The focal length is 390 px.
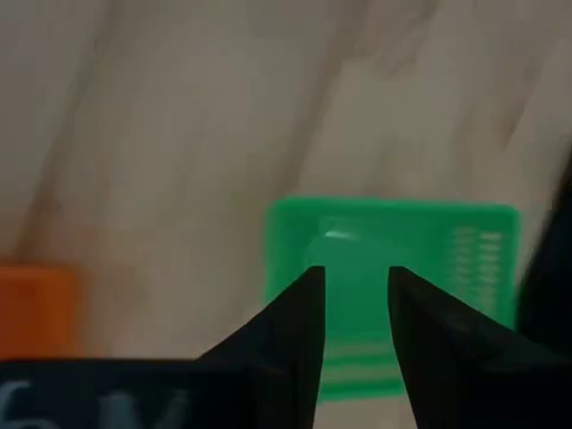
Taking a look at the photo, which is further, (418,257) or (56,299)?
(418,257)

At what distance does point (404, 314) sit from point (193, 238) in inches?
7.64

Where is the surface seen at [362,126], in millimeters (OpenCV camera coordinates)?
(54, -61, 266)

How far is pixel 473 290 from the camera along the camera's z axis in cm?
29.3

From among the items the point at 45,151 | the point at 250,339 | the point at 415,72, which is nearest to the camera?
the point at 250,339

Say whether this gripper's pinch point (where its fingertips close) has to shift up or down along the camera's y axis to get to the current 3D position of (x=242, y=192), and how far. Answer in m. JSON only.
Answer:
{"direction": "up", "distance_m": 0.035}

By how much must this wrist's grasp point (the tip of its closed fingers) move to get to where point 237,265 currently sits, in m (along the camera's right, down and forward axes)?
(-0.053, 0.014, 0.158)

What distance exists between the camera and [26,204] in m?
0.243

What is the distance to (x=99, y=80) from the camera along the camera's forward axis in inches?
9.44

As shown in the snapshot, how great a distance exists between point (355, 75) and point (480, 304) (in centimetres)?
20.3

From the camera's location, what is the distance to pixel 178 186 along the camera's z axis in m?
0.254

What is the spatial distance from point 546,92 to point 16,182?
1.221ft

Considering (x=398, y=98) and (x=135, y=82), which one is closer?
(x=135, y=82)

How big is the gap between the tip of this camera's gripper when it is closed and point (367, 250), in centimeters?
17.4

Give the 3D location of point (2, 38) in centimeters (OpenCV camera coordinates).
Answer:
(-15.6, -9.7, 23.0)

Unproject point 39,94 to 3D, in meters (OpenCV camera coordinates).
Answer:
(-0.141, -0.069, 0.236)

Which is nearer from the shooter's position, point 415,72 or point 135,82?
point 135,82

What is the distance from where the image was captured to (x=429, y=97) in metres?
0.271

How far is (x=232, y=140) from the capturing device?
0.255m

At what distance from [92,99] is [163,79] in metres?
0.043

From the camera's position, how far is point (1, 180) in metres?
0.239

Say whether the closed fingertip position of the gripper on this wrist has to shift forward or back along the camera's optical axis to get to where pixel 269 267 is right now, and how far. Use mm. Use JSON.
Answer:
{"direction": "forward", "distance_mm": 161}

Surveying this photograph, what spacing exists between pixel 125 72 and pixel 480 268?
286 mm

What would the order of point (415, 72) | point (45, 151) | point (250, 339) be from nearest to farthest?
point (250, 339), point (45, 151), point (415, 72)

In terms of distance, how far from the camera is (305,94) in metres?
0.258

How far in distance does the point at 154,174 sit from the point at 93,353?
0.122 meters

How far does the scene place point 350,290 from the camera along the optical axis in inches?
11.00
